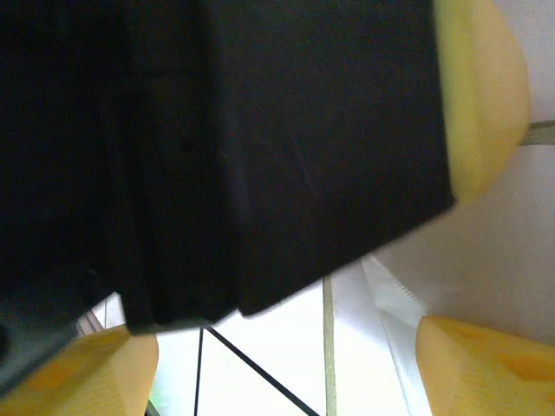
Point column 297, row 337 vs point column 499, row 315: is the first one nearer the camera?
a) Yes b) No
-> b)
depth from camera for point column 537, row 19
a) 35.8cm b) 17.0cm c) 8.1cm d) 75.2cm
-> c)
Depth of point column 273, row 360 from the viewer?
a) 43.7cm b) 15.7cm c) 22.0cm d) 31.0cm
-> b)
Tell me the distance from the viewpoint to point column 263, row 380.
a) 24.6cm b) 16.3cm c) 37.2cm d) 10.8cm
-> b)
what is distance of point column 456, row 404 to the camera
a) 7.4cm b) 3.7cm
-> a)
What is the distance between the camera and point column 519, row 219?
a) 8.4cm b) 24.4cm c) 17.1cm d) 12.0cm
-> a)
